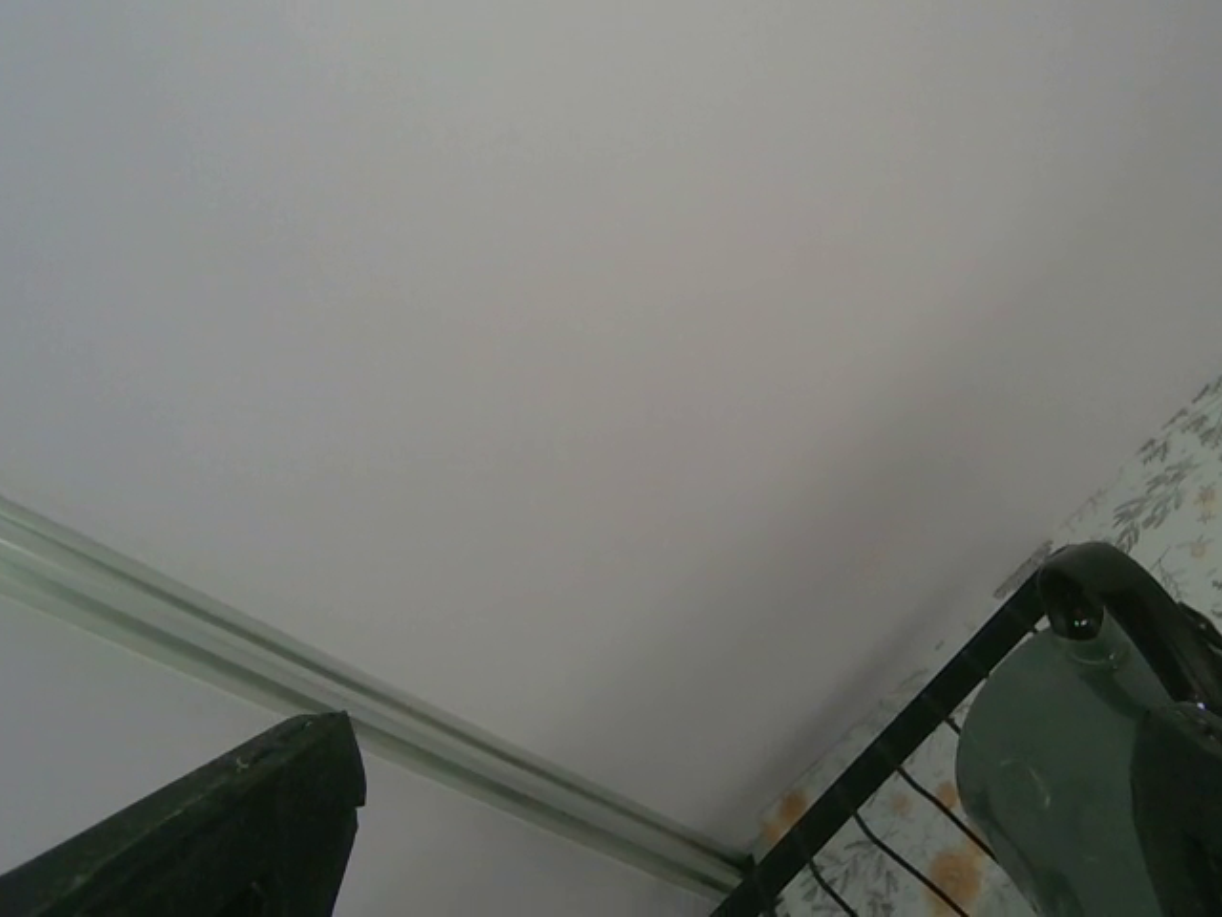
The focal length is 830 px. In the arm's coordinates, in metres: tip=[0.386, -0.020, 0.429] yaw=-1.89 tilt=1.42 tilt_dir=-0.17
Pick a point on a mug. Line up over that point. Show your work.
Mug: pixel (1054, 761)
Going straight down, the gripper lands: below the picture
Offset right in the picture ≈ -0.019 m
Offset up in the picture ≈ 0.072 m
Picture right, in the arm's axes = (cos(yaw), sin(yaw)) = (cos(-1.89), sin(-1.89)) = (-0.314, -0.949)
Picture up, in the arm's axes = (-sin(yaw), cos(yaw)) = (0.949, -0.314)
Move = offset right * picture right + offset up * picture up = -0.019 * (-0.314, -0.949) + 0.072 * (0.949, -0.314) = (0.074, -0.005) m
Goal = tip + move = (0.386, -0.020) + (0.074, -0.005) = (0.460, -0.025) m
Distance to move = sqrt(0.074^2 + (-0.005)^2) = 0.074 m
Already lined up (within 0.02 m)? 0.074 >= 0.02, so no
